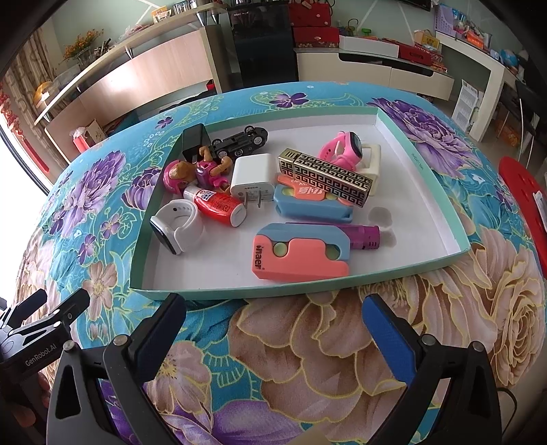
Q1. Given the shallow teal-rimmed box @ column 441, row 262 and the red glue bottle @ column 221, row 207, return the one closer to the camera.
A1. shallow teal-rimmed box

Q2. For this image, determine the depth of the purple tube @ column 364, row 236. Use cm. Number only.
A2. 15.7

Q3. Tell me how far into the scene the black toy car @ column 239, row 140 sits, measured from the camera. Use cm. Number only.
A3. 22.8

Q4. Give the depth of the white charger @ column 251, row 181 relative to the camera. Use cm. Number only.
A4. 18.2

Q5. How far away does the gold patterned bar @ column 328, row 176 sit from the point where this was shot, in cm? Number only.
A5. 15.4

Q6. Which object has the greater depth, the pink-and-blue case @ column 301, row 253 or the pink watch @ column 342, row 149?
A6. pink watch

